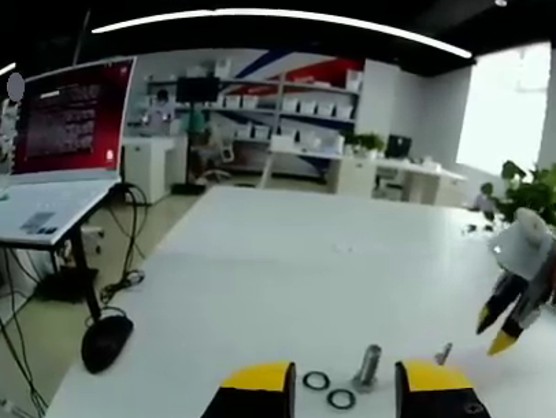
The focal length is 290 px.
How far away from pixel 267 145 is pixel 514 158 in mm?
4054

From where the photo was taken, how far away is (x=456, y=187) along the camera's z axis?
10.860ft

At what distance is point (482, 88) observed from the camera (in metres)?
3.30

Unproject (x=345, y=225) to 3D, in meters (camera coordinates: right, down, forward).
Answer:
(0.211, 0.051, 0.887)

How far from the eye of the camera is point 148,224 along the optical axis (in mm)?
2868

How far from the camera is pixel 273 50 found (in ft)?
17.47

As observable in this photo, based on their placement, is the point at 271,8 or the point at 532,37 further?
the point at 271,8

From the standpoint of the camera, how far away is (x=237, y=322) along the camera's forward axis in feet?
1.38

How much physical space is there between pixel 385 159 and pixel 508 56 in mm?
2441

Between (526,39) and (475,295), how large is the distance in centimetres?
387.9

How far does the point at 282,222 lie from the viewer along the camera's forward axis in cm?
86.8

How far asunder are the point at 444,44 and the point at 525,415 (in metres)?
4.93

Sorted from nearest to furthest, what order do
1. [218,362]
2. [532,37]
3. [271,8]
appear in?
[218,362] → [532,37] → [271,8]

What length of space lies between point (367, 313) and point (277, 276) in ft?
0.64

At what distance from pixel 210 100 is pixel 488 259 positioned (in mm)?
3855

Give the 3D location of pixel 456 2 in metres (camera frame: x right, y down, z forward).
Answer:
(1.966, -2.660, 2.390)

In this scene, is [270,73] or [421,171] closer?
[421,171]

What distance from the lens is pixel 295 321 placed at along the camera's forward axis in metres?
0.43

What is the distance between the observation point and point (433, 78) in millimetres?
4932

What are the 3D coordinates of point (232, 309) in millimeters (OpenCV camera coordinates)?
(-80, 161, 455)

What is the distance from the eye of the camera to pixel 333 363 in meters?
0.34

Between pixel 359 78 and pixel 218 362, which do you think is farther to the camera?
pixel 359 78

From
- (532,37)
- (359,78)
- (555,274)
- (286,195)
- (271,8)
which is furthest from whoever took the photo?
(359,78)
